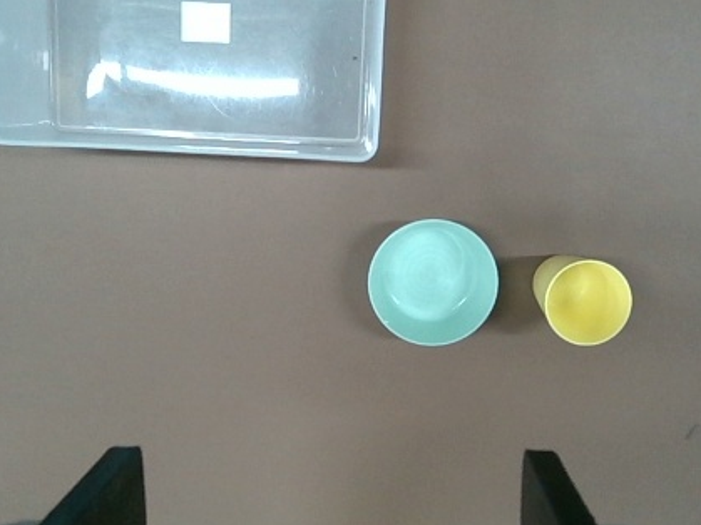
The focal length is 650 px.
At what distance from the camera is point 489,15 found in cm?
59.3

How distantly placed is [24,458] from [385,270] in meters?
0.425

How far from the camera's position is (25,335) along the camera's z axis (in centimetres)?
66.1

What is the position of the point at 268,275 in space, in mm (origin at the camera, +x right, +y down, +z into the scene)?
(-80, 12, 645)

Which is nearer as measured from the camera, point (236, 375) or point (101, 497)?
point (101, 497)

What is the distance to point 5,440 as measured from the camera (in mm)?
683

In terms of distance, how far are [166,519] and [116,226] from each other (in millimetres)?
313

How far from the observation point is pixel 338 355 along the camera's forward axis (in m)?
0.659

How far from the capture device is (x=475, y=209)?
0.629 metres

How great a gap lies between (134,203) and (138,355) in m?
0.154

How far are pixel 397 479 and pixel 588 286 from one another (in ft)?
0.922

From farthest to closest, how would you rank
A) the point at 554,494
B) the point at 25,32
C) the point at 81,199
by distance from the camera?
the point at 81,199, the point at 25,32, the point at 554,494

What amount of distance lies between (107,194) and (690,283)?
0.582 meters

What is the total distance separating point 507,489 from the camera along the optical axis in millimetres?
682

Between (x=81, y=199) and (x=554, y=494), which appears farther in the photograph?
(x=81, y=199)

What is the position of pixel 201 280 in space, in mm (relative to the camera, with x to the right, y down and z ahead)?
(-146, 17, 647)

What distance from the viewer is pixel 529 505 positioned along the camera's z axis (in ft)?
0.473

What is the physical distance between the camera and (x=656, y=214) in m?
0.625

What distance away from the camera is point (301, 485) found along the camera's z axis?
2.250 feet

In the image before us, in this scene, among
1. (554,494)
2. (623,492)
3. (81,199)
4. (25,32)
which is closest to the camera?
(554,494)

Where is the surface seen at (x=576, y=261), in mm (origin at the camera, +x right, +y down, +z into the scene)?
(202, -1, 573)

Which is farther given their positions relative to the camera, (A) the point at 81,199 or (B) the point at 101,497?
(A) the point at 81,199

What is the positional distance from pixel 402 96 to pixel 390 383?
0.286 m
